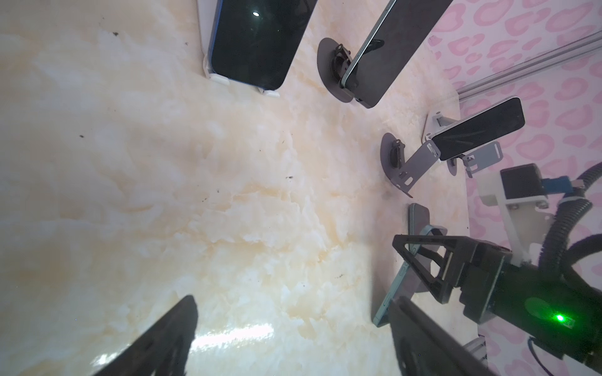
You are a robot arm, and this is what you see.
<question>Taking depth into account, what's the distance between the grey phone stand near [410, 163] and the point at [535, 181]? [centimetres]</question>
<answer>About 13.7 cm.</answer>
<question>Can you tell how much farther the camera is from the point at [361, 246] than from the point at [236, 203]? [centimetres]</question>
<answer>Looks like 10.5 cm.</answer>
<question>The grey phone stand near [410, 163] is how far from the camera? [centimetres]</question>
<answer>Looks like 32.1 cm.</answer>
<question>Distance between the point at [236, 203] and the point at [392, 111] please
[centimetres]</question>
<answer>Straight line: 35.2 cm.</answer>
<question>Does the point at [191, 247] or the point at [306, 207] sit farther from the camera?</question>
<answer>I think the point at [306, 207].</answer>
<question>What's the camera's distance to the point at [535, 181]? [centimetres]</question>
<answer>Roughly 19.5 cm from the viewpoint.</answer>
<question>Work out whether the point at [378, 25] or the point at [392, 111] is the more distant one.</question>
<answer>The point at [392, 111] is farther.</answer>
